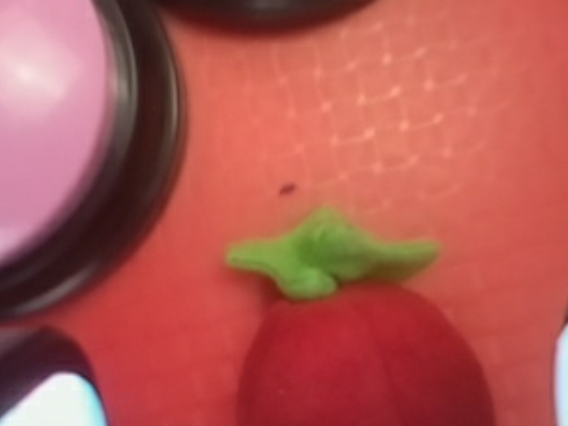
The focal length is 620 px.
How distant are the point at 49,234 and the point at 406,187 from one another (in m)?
0.08

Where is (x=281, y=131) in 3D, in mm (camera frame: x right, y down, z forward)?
(-1, -19, 144)

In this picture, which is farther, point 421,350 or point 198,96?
point 198,96

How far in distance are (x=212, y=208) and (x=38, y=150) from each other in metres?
0.04

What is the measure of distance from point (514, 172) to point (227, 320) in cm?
7.5

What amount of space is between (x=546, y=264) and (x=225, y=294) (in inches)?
2.94

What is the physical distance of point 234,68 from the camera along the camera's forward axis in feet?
0.47

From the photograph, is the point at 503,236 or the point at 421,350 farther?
the point at 503,236

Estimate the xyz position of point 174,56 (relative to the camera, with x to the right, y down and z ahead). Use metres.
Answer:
(-0.024, -0.034, 0.135)

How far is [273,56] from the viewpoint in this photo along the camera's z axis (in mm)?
145

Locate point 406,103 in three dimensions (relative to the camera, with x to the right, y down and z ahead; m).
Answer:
(0.029, -0.026, 0.144)

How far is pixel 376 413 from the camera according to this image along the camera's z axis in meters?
0.10

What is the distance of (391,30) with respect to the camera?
0.14m

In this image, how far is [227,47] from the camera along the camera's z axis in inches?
5.71

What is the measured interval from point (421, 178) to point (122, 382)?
80 mm

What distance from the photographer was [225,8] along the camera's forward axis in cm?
13.6

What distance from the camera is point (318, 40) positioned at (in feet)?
0.48

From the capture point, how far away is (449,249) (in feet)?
0.46

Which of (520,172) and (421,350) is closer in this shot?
(421,350)

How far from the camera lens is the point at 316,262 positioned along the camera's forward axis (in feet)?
0.42
